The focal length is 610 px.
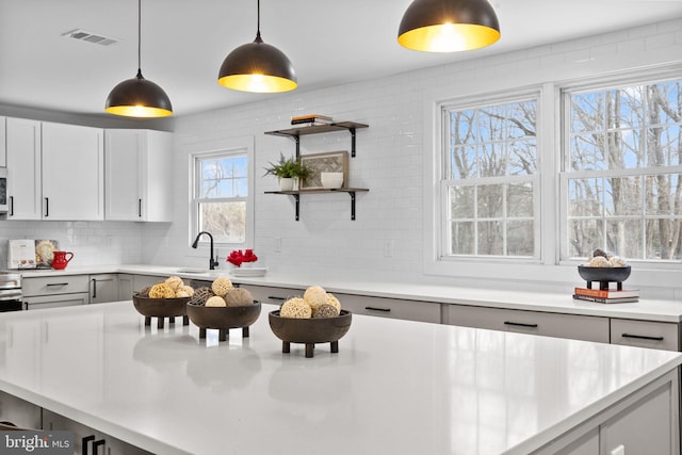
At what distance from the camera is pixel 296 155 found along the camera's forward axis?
538cm

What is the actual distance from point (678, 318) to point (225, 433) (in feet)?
8.01

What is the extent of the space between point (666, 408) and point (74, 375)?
64.5 inches

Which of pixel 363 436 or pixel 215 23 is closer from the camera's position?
pixel 363 436

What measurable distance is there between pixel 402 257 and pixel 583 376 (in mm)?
3099

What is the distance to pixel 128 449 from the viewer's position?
1310 mm

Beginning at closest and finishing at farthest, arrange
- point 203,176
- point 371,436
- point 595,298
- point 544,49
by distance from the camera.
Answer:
point 371,436
point 595,298
point 544,49
point 203,176

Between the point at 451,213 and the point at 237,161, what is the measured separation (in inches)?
97.1

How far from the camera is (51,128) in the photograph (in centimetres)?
587

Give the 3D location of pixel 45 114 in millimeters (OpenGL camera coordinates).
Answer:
(-3019, 1153, -6242)

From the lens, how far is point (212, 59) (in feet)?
14.3

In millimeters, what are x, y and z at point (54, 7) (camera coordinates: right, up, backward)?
(-1571, 1205, -3357)

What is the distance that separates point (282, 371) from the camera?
5.31 feet

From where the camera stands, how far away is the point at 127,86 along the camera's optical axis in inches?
109

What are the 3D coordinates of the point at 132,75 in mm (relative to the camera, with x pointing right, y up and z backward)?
(-1632, 1194, -4789)

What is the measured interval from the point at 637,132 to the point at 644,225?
566mm

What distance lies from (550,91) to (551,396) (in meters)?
2.99

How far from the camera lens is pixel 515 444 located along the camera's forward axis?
1.06 metres

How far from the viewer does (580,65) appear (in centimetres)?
381

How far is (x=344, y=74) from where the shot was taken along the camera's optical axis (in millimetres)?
4703

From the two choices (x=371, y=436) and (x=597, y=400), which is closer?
(x=371, y=436)

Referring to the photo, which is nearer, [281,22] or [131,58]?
[281,22]

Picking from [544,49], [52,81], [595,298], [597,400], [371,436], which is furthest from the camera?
[52,81]
